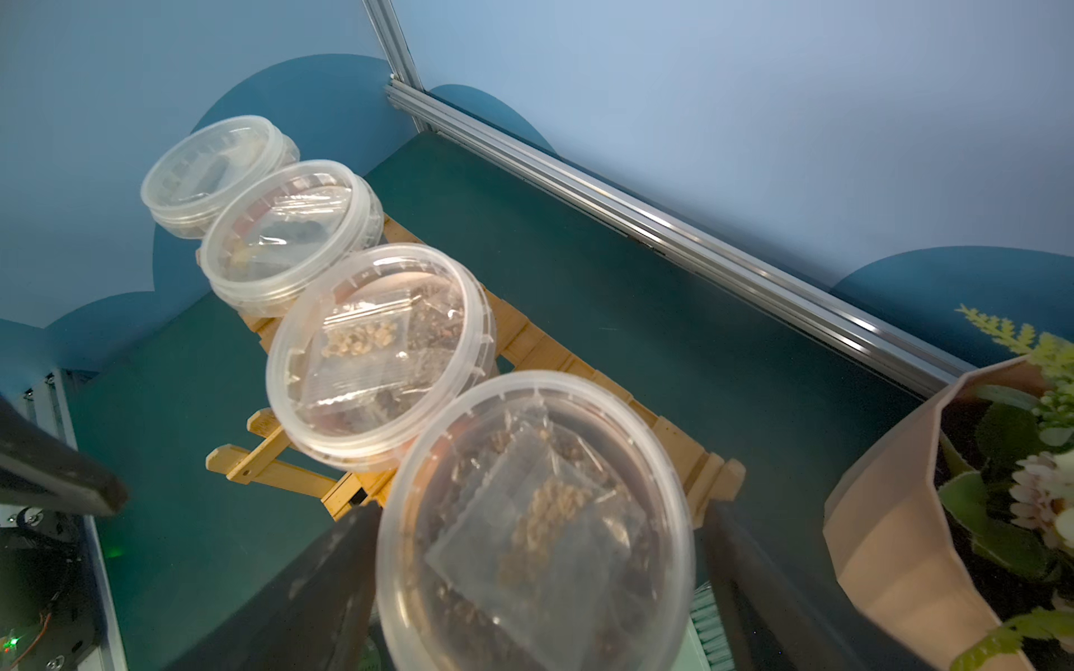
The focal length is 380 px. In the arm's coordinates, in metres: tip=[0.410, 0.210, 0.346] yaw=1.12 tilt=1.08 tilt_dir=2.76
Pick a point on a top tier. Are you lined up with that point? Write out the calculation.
Top tier: at (541, 349)
Going straight down, the gripper lands at: (582, 582)
Offset right in the picture ≈ -0.006 m
Offset up in the picture ≈ 0.079 m
Picture right, in the arm's axes = (cos(yaw), sin(yaw)) = (cos(1.12), sin(1.12)) = (0.436, 0.900)
Picture up, in the arm's axes = (-sin(yaw), cos(yaw)) = (-0.900, 0.436)
Move = offset right · picture right + offset up · picture up = -0.006 · (0.436, 0.900) + 0.079 · (-0.900, 0.436) = (-0.074, 0.029) m
Target = tip + move = (0.410, 0.210) + (-0.074, 0.029) = (0.336, 0.239) m
Distance to move = √((-0.074)² + 0.029²) = 0.079 m
Lined up (within 0.02 m)? 0.079 ≥ 0.02, so no
